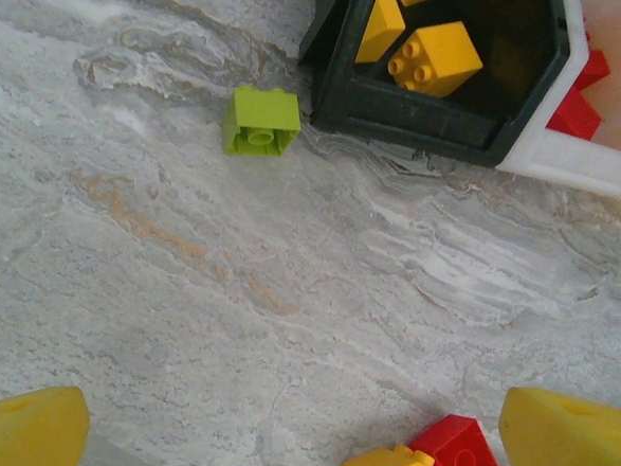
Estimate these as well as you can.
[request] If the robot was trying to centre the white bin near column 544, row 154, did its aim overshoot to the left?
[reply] Yes.
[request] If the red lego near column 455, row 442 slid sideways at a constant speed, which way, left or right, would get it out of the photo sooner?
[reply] Right.
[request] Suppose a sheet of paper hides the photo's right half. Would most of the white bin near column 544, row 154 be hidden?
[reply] Yes.
